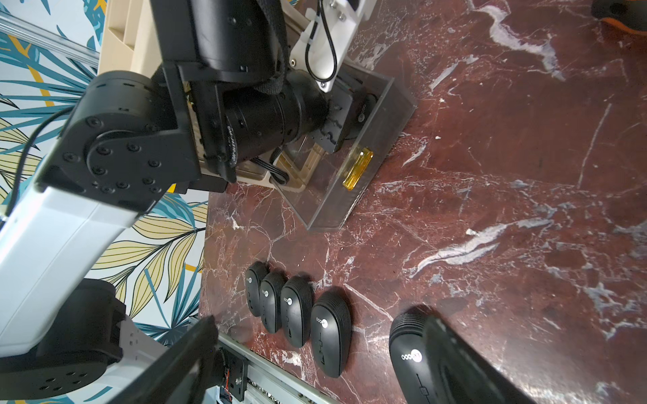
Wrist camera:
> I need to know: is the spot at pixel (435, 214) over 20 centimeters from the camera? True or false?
True
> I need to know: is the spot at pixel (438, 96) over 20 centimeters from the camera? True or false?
True
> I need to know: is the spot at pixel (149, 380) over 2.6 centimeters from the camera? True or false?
True
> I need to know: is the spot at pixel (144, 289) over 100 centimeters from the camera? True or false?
False
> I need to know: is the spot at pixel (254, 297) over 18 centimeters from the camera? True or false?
True
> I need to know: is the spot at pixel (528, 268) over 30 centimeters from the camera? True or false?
False
